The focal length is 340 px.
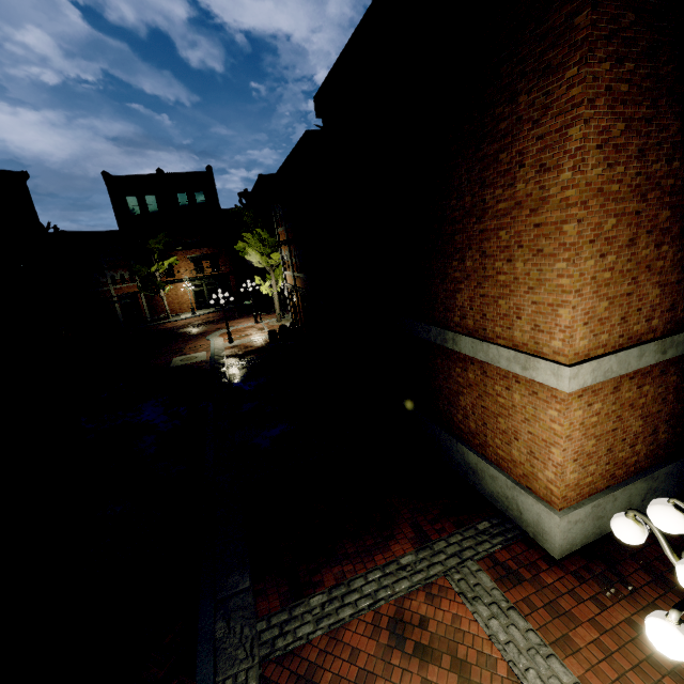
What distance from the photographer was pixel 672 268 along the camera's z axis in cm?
537

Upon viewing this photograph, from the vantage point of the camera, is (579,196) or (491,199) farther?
(491,199)

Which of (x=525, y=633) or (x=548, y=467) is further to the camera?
(x=548, y=467)

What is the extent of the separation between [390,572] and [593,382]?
4.60m

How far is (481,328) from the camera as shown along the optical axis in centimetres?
661

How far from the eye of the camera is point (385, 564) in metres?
6.15

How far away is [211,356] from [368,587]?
57.4 feet

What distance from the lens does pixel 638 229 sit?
4.91m

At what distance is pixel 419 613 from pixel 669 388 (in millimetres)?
5784

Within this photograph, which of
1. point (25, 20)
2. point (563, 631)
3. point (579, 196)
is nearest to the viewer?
point (579, 196)

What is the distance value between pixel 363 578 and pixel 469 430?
369 centimetres

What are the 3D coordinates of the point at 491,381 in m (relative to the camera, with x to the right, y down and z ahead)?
(2.90, 0.76, 6.66)

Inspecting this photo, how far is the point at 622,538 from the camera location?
2.89m

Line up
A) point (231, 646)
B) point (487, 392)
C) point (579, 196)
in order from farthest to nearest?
point (487, 392), point (231, 646), point (579, 196)

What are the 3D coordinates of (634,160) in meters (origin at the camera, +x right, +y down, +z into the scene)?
(3.92, -2.43, 4.59)

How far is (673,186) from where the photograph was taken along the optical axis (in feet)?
16.3

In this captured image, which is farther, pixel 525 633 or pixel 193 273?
pixel 193 273

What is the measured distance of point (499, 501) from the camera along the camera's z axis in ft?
23.0

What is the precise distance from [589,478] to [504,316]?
10.2 ft

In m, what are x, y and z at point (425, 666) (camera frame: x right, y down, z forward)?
(1.14, 4.41, 4.65)

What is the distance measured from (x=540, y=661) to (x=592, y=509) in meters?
2.56

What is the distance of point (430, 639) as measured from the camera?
4953mm

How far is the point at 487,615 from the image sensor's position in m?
5.15
